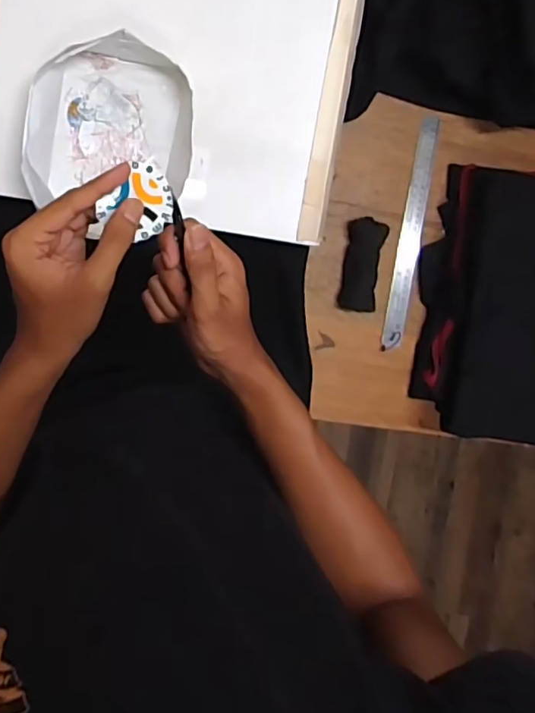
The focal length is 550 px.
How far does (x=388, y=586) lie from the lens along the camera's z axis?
0.471 meters

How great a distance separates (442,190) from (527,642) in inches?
66.08

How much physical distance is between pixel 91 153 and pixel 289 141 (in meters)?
0.211

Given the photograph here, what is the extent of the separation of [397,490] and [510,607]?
0.529m

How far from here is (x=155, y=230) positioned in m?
0.380

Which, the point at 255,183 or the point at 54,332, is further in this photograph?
the point at 255,183

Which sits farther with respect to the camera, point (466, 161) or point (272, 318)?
point (466, 161)

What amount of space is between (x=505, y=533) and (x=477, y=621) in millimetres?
283

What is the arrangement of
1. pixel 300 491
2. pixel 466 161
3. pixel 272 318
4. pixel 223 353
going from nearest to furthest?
pixel 223 353 → pixel 300 491 → pixel 272 318 → pixel 466 161

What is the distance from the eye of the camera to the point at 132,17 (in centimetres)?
50.0

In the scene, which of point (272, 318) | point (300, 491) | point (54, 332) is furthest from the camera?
point (272, 318)

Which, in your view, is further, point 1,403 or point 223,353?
point 223,353

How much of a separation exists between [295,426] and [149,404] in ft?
0.473

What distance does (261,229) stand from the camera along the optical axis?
1.901 feet

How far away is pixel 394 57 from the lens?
69.0 centimetres

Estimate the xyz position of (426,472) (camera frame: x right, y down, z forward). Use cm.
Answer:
(44.7, 31.6, 177.8)

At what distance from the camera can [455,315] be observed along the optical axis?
2.581 feet

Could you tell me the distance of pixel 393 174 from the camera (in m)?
0.776

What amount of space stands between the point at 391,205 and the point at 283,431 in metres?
0.448

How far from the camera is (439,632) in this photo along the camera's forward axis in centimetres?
45.1

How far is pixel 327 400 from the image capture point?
2.730 feet

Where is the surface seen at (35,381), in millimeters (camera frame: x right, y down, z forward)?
(-162, 17, 372)

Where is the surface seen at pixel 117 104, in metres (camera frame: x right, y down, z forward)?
(-0.152, -0.258, 0.513)
